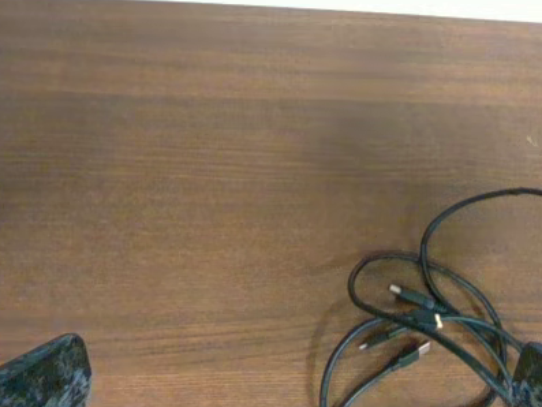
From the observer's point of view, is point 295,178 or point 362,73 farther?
point 362,73

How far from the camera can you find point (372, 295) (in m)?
0.390

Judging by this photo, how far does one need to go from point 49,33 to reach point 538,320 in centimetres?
59.4

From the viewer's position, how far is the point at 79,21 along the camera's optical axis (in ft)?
1.752

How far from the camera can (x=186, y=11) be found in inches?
21.57

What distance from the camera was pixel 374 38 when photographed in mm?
539

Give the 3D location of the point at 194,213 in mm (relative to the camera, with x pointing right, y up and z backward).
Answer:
(-70, -10, -423)

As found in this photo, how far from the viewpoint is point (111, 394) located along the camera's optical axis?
1.149ft

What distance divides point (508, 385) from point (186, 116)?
0.397 metres

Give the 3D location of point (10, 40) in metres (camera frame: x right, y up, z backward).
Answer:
(-0.287, 0.181, -0.516)

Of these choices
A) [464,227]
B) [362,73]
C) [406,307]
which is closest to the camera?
[406,307]

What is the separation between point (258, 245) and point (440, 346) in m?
0.183

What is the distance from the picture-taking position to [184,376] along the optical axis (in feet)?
1.171

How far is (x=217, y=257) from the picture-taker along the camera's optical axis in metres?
0.404

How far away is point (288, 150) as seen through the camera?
459 millimetres

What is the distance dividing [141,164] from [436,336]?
1.043ft

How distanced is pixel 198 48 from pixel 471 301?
15.73 inches

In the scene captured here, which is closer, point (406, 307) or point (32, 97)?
point (406, 307)

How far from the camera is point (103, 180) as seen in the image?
0.437 metres

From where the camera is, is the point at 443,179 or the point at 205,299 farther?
the point at 443,179

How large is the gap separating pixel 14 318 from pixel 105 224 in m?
0.103

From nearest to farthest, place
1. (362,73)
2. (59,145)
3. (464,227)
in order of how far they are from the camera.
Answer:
(464,227)
(59,145)
(362,73)

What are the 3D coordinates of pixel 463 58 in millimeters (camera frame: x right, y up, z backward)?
(239, 181, -530)
